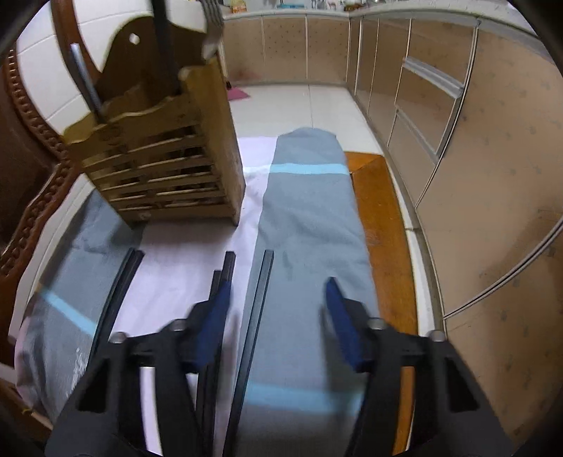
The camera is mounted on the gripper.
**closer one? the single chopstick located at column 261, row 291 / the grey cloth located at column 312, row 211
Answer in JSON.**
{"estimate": "single chopstick"}

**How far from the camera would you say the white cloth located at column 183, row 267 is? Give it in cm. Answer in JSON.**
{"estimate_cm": 17.2}

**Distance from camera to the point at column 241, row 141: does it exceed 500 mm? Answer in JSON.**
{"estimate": false}

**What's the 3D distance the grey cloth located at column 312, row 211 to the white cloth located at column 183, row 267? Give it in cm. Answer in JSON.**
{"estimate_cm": 12.3}

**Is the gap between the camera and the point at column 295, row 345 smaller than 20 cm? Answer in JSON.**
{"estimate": true}

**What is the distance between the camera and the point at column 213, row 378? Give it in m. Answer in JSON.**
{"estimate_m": 0.114}

